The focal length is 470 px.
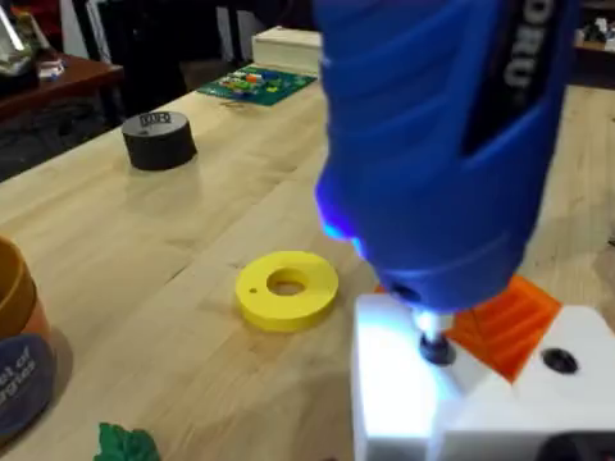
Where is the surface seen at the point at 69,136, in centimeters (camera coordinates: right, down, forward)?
(-153.5, -61.1, 313.1)

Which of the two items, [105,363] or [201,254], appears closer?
[105,363]

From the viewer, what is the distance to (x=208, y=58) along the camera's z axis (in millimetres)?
2700

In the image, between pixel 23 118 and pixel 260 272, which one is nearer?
pixel 260 272

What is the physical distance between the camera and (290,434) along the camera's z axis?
1.013 ft

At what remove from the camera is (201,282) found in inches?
17.31

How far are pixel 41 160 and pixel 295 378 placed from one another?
2.97 metres

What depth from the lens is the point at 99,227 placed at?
522 millimetres

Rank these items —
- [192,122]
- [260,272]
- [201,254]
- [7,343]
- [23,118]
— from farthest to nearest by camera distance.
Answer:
[23,118], [192,122], [201,254], [260,272], [7,343]

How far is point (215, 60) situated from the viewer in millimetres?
2735

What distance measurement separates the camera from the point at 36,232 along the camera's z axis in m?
0.52

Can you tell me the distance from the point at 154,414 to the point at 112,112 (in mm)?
2979

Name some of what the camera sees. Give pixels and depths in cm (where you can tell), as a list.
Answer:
- vegetable (127, 443)
- white holder (491, 392)
- black tape roll (159, 138): 60.7 cm

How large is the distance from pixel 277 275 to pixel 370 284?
8.6 centimetres

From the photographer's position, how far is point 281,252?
444mm

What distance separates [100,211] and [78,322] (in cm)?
17.7

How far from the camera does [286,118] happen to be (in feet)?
2.49

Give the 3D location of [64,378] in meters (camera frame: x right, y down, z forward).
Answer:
(-0.180, 0.110, 0.357)
